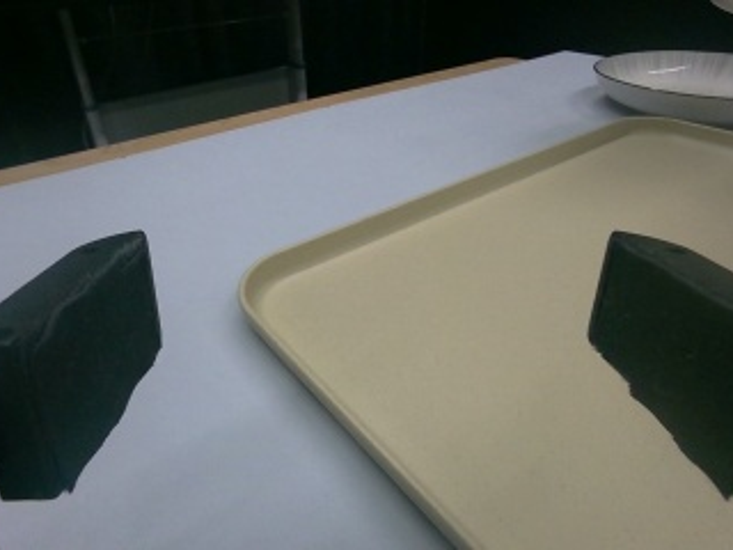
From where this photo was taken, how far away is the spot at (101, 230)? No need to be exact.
29cm
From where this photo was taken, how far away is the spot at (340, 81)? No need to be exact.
190cm
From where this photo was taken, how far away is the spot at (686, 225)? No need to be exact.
29cm
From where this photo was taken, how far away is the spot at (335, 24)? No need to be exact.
179cm
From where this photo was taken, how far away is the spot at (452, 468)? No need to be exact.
16cm
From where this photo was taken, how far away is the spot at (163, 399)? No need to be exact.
18cm
